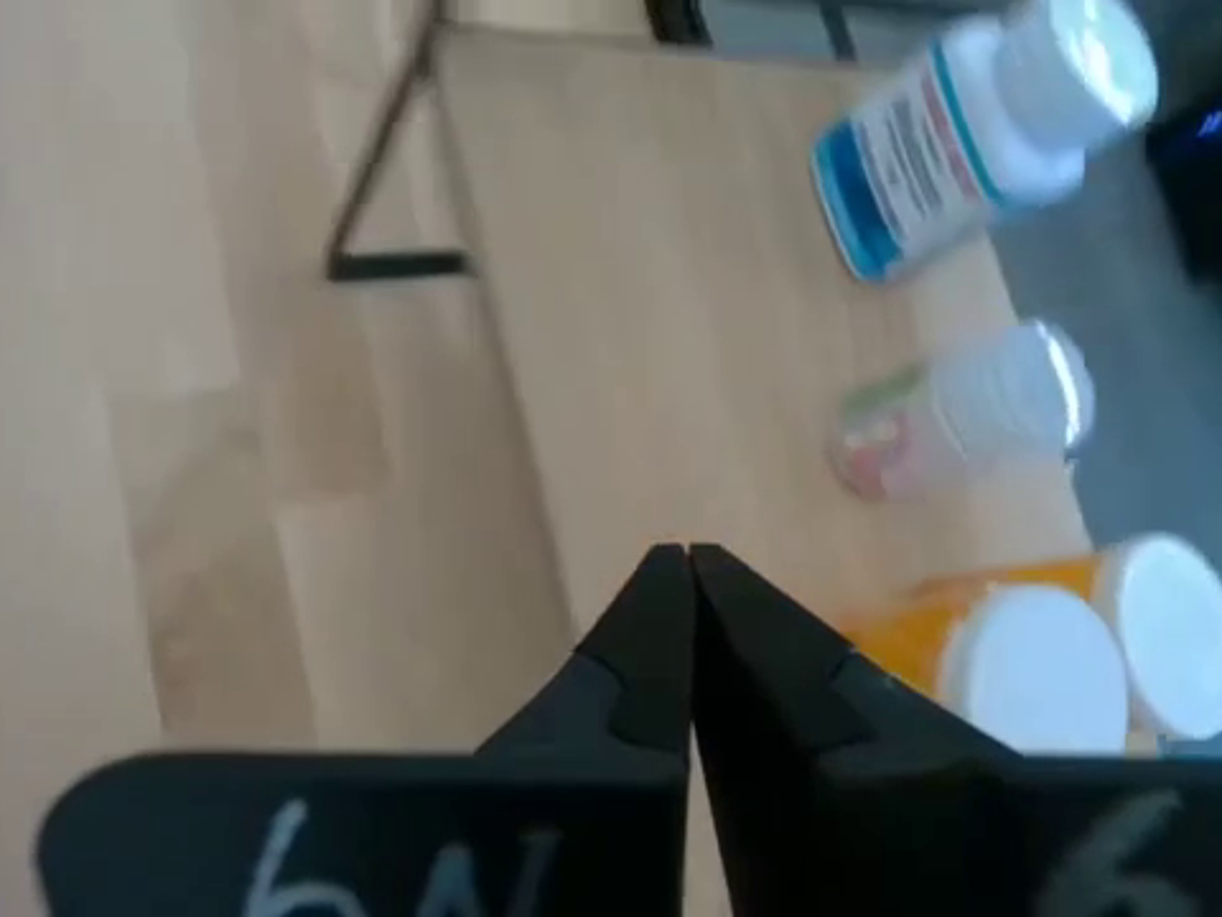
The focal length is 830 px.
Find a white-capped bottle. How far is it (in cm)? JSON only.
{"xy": [966, 141], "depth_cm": 21.2}
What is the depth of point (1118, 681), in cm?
16.6
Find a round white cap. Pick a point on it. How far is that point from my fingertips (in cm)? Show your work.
Where the fingertips would meet: pixel (675, 593), depth ≈ 10.9 cm
Round white cap: pixel (1164, 602), depth ≈ 18.6 cm
Forward = object depth - fingertip depth = 18.6 - 10.9 = 7.7 cm
Right of the fingertips ≈ 11.9 cm
Down from the fingertips ≈ 1.6 cm
Total distance = √(forward² + right² + down²) = √(7.7² + 11.9² + 1.6²) = 14.3 cm
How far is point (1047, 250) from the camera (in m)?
2.090
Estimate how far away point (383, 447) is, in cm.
33.3
